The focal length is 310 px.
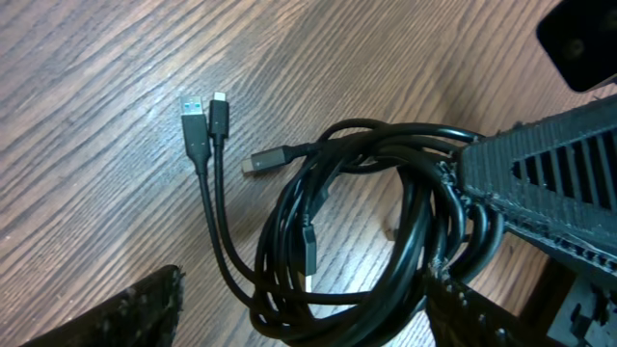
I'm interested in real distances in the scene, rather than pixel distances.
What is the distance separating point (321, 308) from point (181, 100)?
16.7 centimetres

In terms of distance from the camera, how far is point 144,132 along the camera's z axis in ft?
0.62

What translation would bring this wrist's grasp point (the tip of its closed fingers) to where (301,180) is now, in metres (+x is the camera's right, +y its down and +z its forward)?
(-0.003, -0.031, 0.041)

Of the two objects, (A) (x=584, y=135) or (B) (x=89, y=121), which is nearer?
(A) (x=584, y=135)

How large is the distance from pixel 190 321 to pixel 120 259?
0.185 feet

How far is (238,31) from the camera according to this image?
208 mm

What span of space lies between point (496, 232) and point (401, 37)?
19.2 centimetres

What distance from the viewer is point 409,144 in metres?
0.12

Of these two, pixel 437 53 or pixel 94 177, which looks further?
pixel 437 53

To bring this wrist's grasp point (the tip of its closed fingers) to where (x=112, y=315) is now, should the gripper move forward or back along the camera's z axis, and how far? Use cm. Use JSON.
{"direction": "back", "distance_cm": 3.1}

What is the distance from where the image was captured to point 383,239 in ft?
0.76

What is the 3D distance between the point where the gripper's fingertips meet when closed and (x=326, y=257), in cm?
12.7

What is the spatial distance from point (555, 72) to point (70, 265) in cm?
41.2

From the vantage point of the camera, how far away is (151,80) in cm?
19.2

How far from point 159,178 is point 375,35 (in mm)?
185

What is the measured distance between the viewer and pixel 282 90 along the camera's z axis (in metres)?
0.21

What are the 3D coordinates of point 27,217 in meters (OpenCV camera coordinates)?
(-0.156, 0.024, 0.171)

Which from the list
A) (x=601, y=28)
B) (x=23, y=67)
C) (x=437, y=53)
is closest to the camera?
(x=601, y=28)

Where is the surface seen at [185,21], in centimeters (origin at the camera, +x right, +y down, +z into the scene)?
(-7.9, -9.8, 19.9)

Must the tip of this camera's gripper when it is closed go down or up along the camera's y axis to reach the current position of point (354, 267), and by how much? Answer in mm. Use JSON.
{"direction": "down", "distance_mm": 33}

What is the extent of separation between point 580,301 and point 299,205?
26.4 centimetres

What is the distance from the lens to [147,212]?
0.19 meters

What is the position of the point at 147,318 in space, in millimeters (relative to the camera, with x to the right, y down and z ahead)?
(-40, 36, 77)

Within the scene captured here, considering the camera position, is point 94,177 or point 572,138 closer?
point 572,138

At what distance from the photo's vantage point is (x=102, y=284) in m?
0.18

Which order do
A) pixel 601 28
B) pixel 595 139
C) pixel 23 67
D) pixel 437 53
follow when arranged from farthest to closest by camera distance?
pixel 437 53
pixel 23 67
pixel 601 28
pixel 595 139

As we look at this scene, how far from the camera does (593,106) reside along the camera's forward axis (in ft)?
0.32
